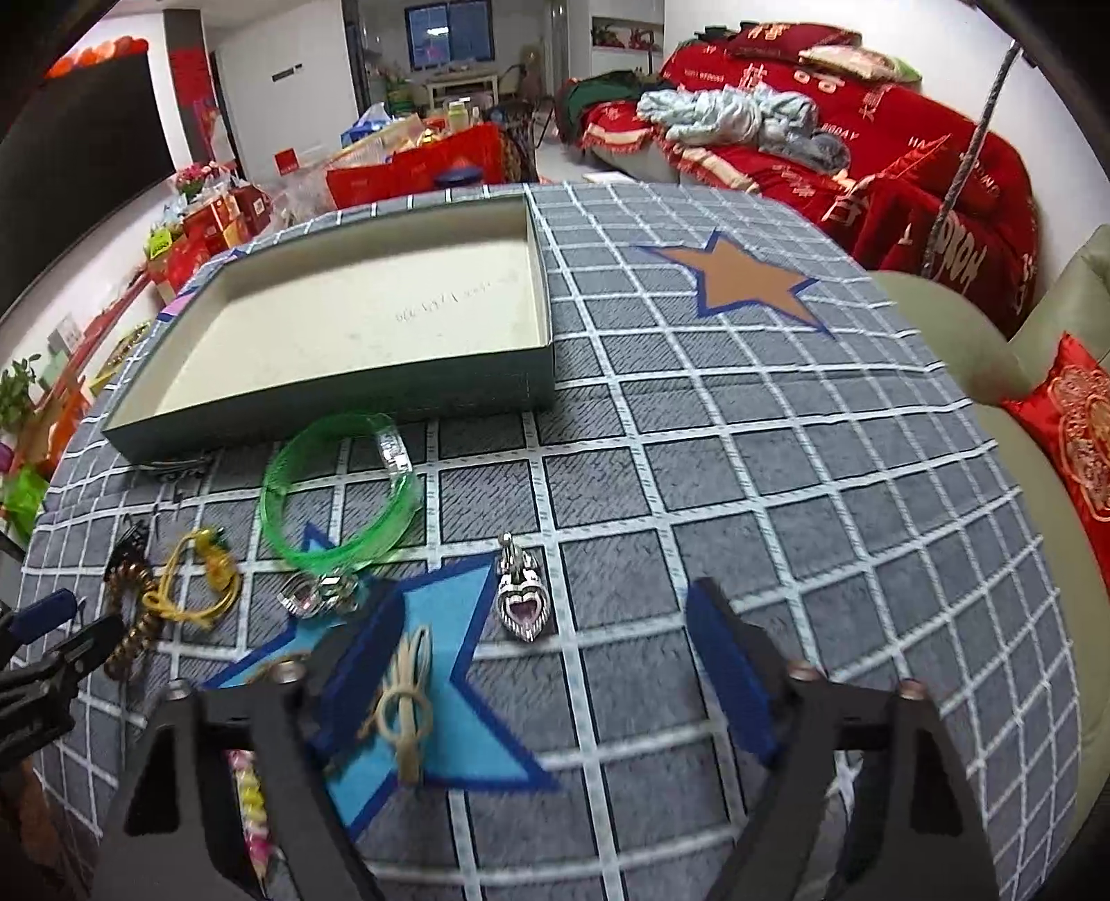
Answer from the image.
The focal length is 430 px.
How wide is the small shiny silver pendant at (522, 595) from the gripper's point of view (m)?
0.016 metres.
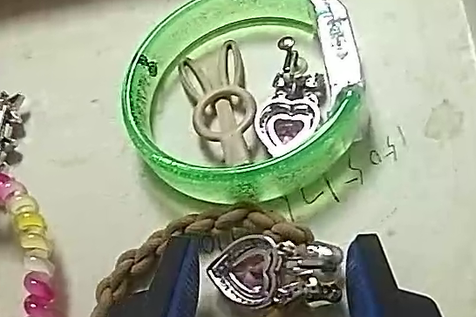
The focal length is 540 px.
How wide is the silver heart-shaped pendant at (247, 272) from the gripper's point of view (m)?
0.018 metres.
